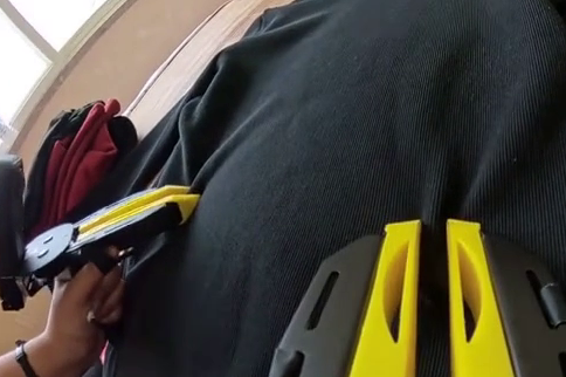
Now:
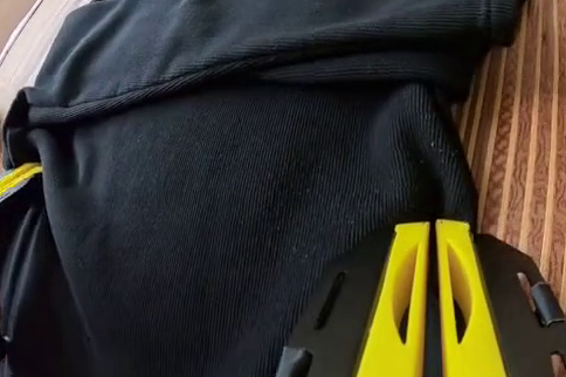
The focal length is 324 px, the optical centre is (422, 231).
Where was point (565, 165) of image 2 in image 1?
out of view
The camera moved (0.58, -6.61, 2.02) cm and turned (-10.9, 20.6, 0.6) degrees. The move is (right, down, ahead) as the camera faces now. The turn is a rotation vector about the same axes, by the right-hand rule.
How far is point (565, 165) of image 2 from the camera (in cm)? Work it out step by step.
In image 1: out of view, so can't triangulate
Depth: about 18.1 cm
